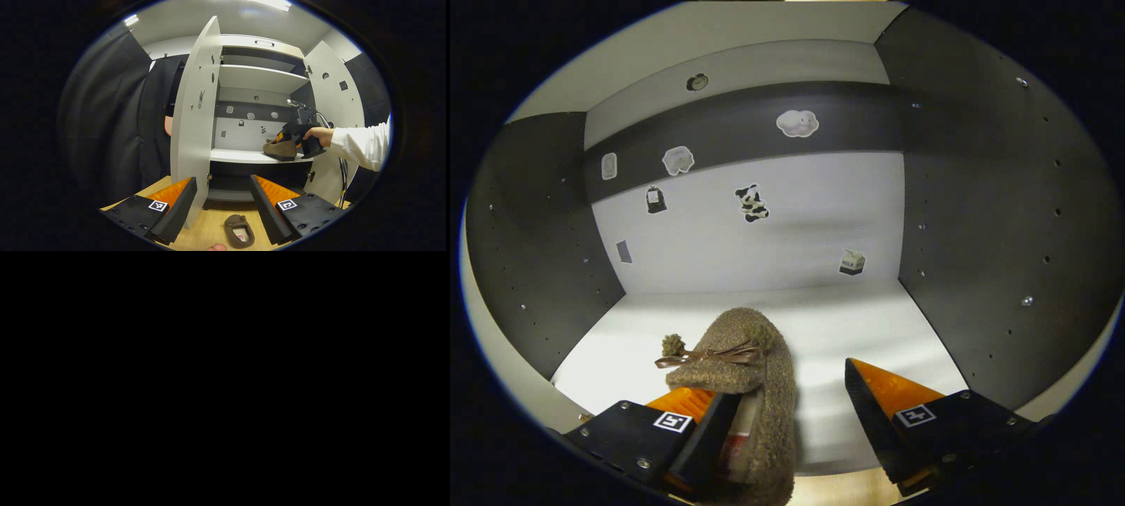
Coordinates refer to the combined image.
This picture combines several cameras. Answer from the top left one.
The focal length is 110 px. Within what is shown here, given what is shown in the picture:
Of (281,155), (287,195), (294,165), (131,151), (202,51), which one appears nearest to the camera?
(287,195)

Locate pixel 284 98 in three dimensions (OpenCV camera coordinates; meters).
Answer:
(0.451, -0.237, 0.689)

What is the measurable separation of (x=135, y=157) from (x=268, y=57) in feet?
4.72

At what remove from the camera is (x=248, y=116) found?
70.4cm

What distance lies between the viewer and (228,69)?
513 millimetres

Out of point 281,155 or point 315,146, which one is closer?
point 315,146

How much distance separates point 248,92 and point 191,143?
618mm

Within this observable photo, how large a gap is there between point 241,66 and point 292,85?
0.35m

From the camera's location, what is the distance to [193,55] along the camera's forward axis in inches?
6.86

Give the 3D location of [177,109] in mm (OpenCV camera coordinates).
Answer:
(-68, -32, 161)

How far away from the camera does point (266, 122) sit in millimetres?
696

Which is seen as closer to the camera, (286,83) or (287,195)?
(287,195)

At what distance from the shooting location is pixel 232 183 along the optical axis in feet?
1.79

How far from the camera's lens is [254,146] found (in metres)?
0.70

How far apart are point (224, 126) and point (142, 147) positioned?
34.07 inches

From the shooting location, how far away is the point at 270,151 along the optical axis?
1.501 ft

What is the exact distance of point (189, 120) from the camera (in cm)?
19.2
